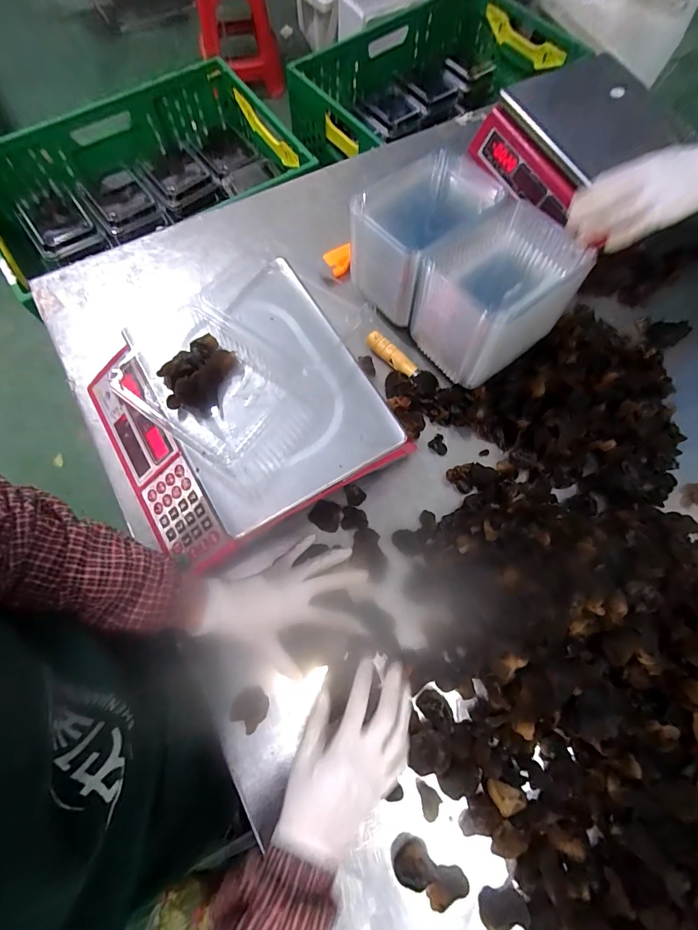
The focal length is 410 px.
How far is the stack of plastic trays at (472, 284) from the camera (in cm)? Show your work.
Edge pixels: (378, 181), (541, 339)
Actual span ≈ 33.2 cm
Span in the image = √((541 - 378)² + (339 - 181)²) = 227 px
Distance = focal length · actual span / span in the image = 410 · 33.2 / 227 = 60.0 cm
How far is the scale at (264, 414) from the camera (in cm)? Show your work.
Edge pixels: (126, 478), (347, 348)
Actual span ≈ 32.4 cm
Span in the image = √((347 - 126)² + (478 - 348)²) = 256 px
Distance = focal length · actual span / span in the image = 410 · 32.4 / 256 = 51.9 cm
